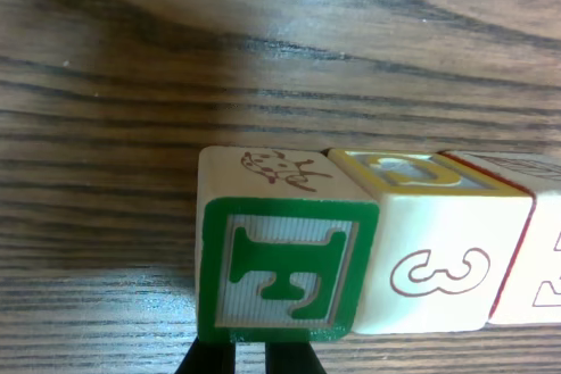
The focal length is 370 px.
### If the green-bordered block at (288, 217) is towed to the right on screen, is it being pulled toward the whitish block at (453, 215)?
Yes

### Moving the whitish block at (453, 215) away from the photo's centre by pulling: which side is the puller on, left or right?
Right

